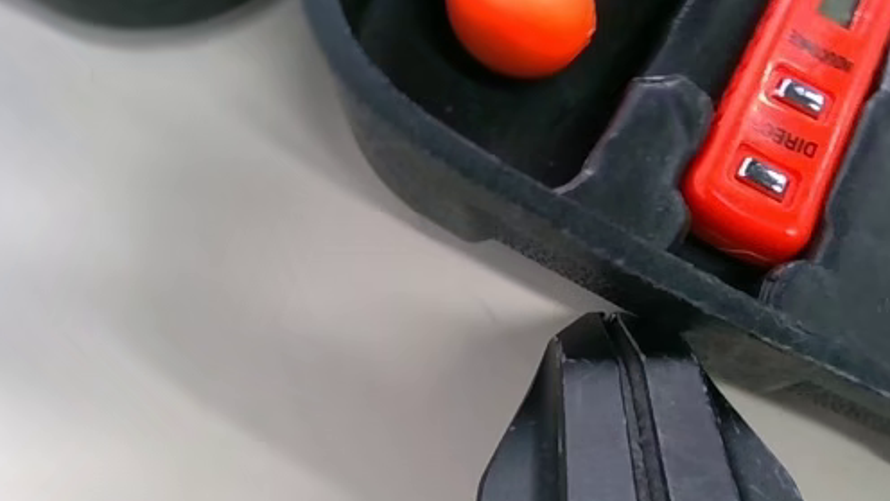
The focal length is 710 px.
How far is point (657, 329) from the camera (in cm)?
8.3
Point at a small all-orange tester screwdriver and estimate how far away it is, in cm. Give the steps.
Pixel: (758, 185)
Edge pixels: (758, 30), (874, 77)
Size in the image = sqrt((874 - 758)^2 + (77 - 30)^2) = 125 px
Real size: about 1.9 cm
Depth = focal length * real size / size in the image = 710 * 1.9 / 125 = 10.8 cm
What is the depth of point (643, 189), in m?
0.096
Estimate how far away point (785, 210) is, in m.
0.099
